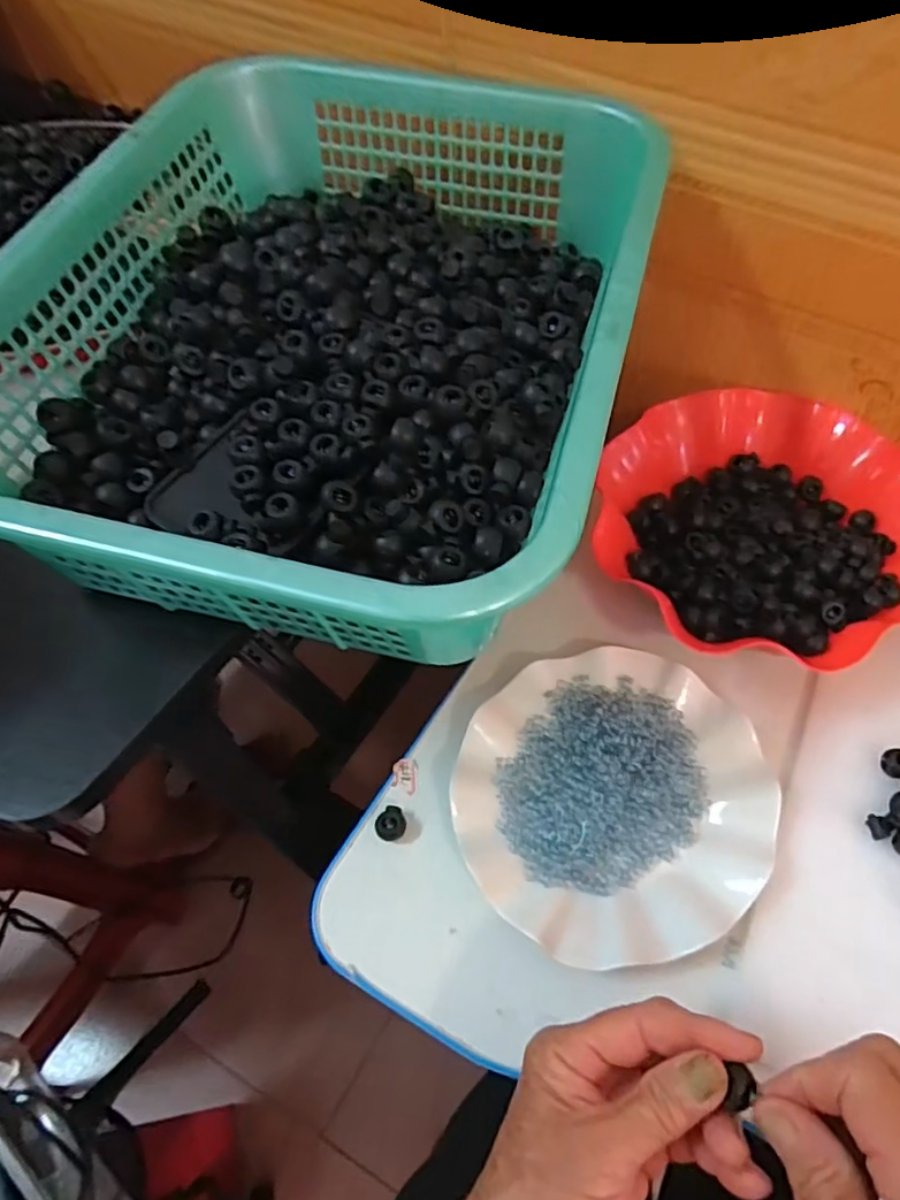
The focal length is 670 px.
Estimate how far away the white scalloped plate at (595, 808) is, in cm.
39.1
